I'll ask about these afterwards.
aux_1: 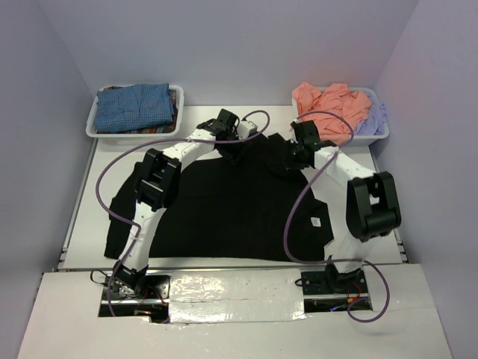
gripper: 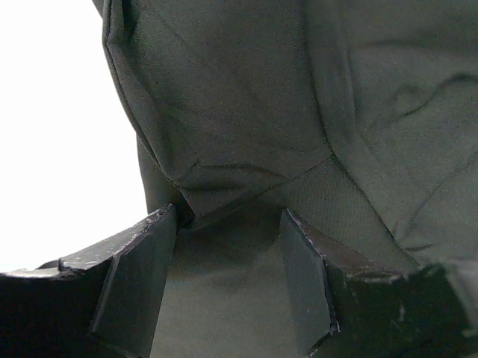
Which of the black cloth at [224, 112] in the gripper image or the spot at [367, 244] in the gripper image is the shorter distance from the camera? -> The black cloth at [224, 112] in the gripper image is the nearer one.
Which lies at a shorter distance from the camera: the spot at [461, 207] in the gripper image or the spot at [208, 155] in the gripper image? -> Going with the spot at [208, 155] in the gripper image.
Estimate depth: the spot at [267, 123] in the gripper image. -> Roughly 13.6 cm.
